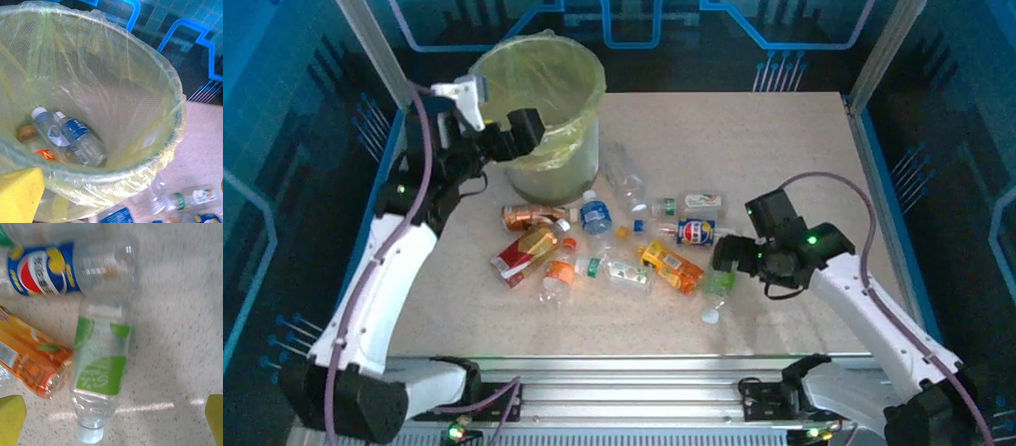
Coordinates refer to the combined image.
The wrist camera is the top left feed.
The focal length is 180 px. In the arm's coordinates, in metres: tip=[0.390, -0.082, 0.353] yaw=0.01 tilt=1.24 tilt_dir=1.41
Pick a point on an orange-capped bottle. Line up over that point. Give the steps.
Orange-capped bottle: pixel (26, 133)
Spot straight below the gripper: (78, 221)
Error right in the image ≈ -0.109 m
Error up in the image ≈ 0.179 m
Image right, in the arm's axes = (cos(yaw), sin(yaw)) = (cos(0.01), sin(0.01)) = (1.000, 0.010)
Image up, in the arm's axes = (-sin(yaw), cos(yaw)) = (-0.010, 1.000)
Move = error right × image right + error up × image up = -0.109 × (1.000, 0.010) + 0.179 × (-0.010, 1.000) = (-0.111, 0.178) m
Goal = tip + move = (0.390, -0.082) + (-0.111, 0.178) = (0.279, 0.096) m
Distance to move = √((-0.111)² + 0.178²) = 0.210 m
Lined up already (within 0.02 m)? 0.210 ≥ 0.02, so no
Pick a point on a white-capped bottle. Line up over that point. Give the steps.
White-capped bottle: pixel (46, 128)
Spot straight below the gripper: (78, 221)
Error right in the image ≈ -0.075 m
Error up in the image ≈ 0.198 m
Image right, in the arm's axes = (cos(yaw), sin(yaw)) = (cos(0.01), sin(0.01)) = (1.000, 0.010)
Image up, in the arm's axes = (-sin(yaw), cos(yaw)) = (-0.010, 1.000)
Move = error right × image right + error up × image up = -0.075 × (1.000, 0.010) + 0.198 × (-0.010, 1.000) = (-0.077, 0.197) m
Goal = tip + move = (0.390, -0.082) + (-0.077, 0.197) = (0.313, 0.115) m
Distance to move = √((-0.077)² + 0.197²) = 0.212 m
Lined up already (within 0.02 m)? 0.212 ≥ 0.02, so no
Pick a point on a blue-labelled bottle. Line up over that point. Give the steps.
Blue-labelled bottle: pixel (81, 139)
Spot straight below the gripper: (78, 221)
Error right in the image ≈ 0.003 m
Error up in the image ≈ 0.181 m
Image right, in the arm's axes = (cos(yaw), sin(yaw)) = (cos(0.01), sin(0.01)) = (1.000, 0.010)
Image up, in the arm's axes = (-sin(yaw), cos(yaw)) = (-0.010, 1.000)
Move = error right × image right + error up × image up = 0.003 × (1.000, 0.010) + 0.181 × (-0.010, 1.000) = (0.001, 0.181) m
Goal = tip + move = (0.390, -0.082) + (0.001, 0.181) = (0.391, 0.099) m
Distance to move = √(0.001² + 0.181²) = 0.181 m
Lined up already (within 0.02 m)? 0.181 ≥ 0.02, so no
